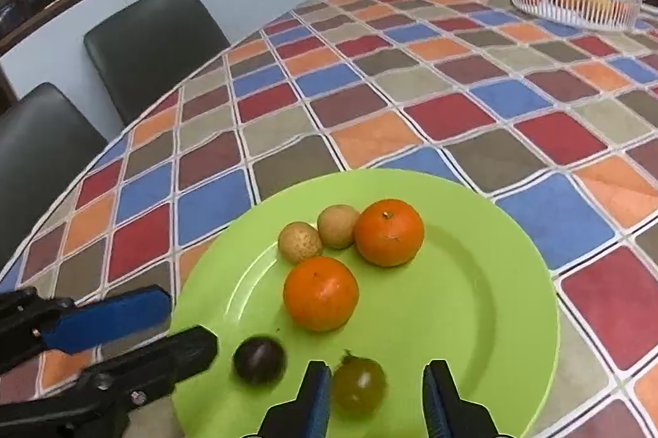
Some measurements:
Which one would be bigger if you held them side by side, the dark fruit located at x=260, y=360 or the orange located at x=319, y=289?

the orange

For the green plate located at x=474, y=303, the stationary target, which direction must the orange located at x=319, y=289 be moved horizontally in the image?

right

Judging by the photo, is the dark fruit located at x=260, y=360 more to the left or more to the right than the green plate located at x=474, y=303?

left

In image coordinates, must the orange located at x=319, y=289 move up or down to reach the dark fruit located at x=260, y=360?

down

